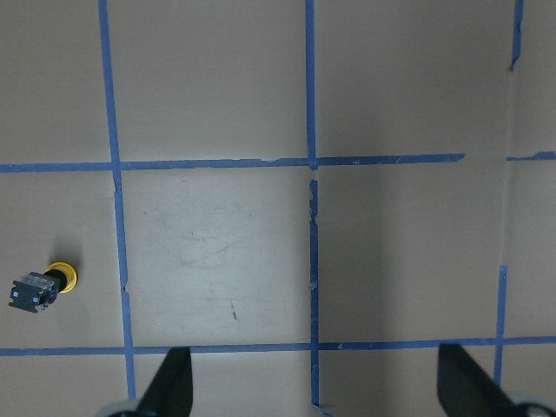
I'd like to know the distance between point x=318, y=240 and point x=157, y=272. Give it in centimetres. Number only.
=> 20.8
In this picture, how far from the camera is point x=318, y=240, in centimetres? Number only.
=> 50.6
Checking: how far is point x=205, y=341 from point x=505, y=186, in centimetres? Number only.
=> 42.7
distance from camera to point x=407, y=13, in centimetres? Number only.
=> 46.9
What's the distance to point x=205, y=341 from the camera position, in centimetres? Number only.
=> 52.5
